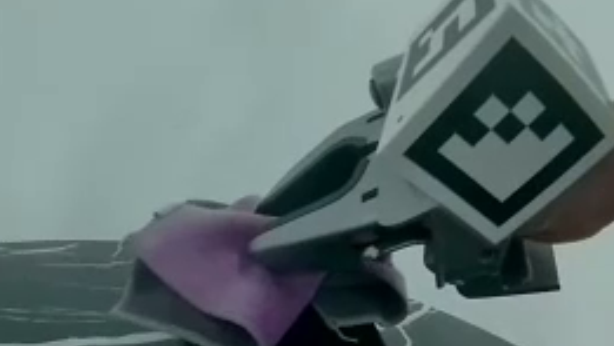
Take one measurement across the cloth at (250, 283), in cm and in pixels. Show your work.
True size ~ 16.3 cm
Edge pixels: (130, 237), (354, 324)
Size in the image = sqrt((354 - 130)**2 + (324 - 237)**2) = 240 px
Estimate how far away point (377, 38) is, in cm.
62.2
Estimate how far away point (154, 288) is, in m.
0.226
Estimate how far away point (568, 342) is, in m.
0.583
